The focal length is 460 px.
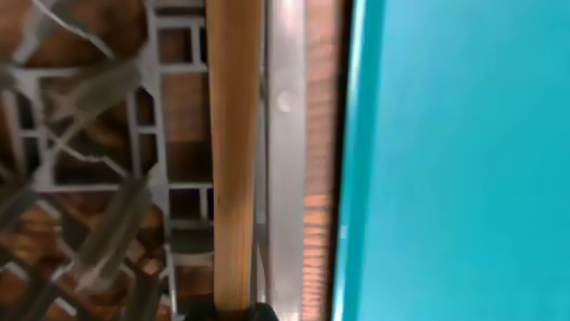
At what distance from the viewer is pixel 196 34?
0.600 feet

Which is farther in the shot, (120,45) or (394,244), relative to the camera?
(394,244)

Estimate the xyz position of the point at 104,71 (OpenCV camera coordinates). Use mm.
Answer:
(-74, -36, 179)

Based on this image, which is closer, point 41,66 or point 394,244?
point 41,66

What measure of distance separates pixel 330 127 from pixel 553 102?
105 millimetres

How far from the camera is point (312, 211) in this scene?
0.234 metres

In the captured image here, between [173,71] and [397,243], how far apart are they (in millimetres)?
142

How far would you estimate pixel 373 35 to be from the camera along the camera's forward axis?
206 millimetres

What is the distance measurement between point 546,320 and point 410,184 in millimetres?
118

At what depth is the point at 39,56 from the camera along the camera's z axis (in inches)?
7.19

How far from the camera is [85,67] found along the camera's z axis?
0.610 feet

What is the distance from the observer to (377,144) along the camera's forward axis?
22.4 centimetres

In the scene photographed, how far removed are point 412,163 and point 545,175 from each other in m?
0.067

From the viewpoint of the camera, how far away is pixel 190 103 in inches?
7.86

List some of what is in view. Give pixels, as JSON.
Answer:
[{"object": "chopsticks", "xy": [234, 120]}]

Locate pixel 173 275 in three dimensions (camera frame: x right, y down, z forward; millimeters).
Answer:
(-55, 57, 218)

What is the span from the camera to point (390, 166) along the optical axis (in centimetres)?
22.8
